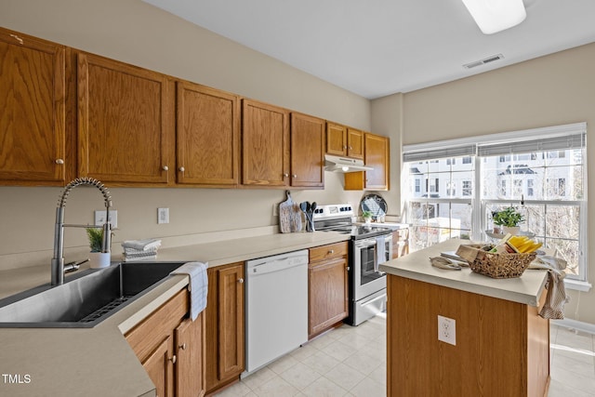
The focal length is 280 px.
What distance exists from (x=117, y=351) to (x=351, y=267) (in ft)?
7.62

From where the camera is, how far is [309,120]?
2869 mm

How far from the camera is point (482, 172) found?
342 cm

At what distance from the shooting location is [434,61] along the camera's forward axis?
304 cm

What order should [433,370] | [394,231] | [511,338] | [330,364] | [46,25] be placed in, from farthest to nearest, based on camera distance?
[394,231], [330,364], [46,25], [433,370], [511,338]

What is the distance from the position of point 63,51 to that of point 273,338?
2.21 meters

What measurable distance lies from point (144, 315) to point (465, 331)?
139cm

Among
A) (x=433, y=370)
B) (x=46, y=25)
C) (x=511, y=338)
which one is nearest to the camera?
(x=511, y=338)

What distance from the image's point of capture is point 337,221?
3.54 meters

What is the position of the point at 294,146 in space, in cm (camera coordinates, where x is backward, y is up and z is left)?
(-272, 50, 3)

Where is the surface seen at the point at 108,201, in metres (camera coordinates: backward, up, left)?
(-1.38, -0.01, 0.92)

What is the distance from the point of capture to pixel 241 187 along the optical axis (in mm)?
2314

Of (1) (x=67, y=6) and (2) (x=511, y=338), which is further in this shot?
(1) (x=67, y=6)

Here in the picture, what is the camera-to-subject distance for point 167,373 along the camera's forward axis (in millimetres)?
1271

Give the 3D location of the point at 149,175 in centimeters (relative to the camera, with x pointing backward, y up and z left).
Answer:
(-181, 15, 95)

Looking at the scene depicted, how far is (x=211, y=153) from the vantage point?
6.93 ft

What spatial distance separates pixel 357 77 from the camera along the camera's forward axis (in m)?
3.47

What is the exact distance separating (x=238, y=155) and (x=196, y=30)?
1139mm

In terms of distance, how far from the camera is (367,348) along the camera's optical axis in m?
2.44

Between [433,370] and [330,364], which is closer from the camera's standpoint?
[433,370]

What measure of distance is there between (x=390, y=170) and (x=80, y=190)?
11.7 ft

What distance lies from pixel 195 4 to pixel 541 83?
3.42 meters

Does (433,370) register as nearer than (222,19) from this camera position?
Yes
